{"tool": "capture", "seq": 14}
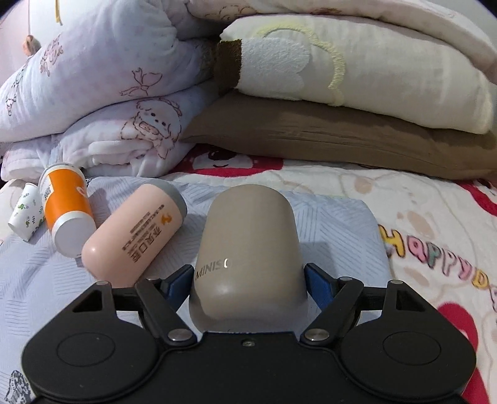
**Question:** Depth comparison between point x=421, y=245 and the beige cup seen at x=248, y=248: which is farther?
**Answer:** I'd go with point x=421, y=245.

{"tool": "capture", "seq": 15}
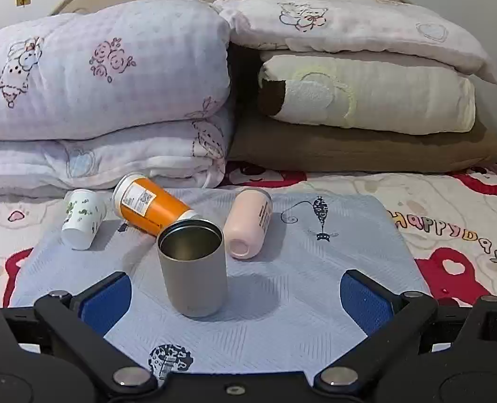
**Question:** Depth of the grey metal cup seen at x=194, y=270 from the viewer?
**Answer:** About 0.36 m from the camera.

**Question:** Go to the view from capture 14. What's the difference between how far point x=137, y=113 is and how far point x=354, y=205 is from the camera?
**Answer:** Depth difference is 0.04 m.

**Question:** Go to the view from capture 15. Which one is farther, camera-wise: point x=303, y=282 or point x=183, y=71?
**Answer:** Point x=183, y=71 sits farther back.

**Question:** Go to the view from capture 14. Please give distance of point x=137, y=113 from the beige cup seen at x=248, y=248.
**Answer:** 0.31 m or so.

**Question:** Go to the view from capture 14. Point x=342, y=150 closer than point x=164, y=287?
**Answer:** No

